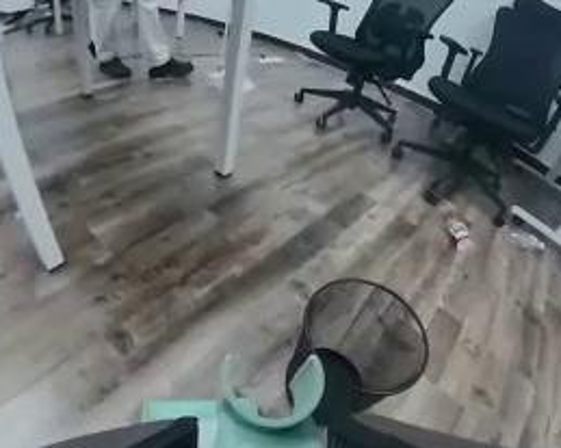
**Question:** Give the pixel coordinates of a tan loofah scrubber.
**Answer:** Not visible.

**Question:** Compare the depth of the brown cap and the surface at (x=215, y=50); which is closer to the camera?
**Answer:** No brown cap in view.

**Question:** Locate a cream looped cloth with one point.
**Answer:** Can't see any cream looped cloth.

